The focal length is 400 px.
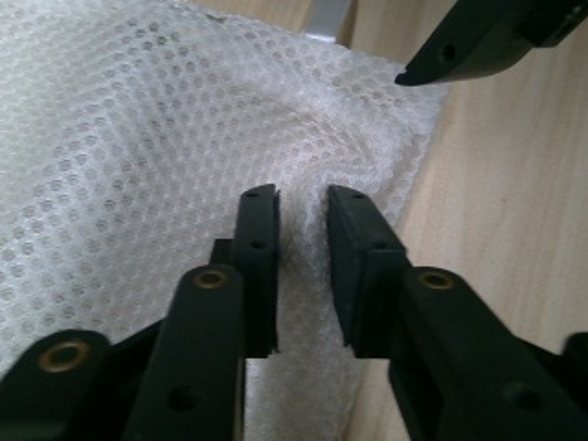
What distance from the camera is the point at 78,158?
9.5 centimetres

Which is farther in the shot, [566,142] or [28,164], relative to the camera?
[566,142]

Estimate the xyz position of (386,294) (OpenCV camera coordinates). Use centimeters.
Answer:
(1.6, 1.3, 7.1)

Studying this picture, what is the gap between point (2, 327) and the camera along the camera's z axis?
8.8cm

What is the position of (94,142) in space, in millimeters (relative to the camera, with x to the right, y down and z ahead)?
(-49, -19, 96)

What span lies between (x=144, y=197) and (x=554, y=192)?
0.12 m

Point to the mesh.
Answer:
(70, 138)

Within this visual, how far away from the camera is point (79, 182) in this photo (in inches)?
3.68

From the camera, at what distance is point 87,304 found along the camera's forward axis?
9.0 cm

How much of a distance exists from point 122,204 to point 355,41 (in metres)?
0.09

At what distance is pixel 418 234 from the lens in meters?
0.12

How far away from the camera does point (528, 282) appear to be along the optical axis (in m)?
0.12

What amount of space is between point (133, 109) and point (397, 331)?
0.264 feet

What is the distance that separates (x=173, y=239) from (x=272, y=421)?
48mm

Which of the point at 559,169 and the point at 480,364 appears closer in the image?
the point at 480,364

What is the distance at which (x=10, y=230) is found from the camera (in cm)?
9.2

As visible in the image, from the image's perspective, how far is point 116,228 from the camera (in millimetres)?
94

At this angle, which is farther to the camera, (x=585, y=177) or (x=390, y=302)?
(x=585, y=177)
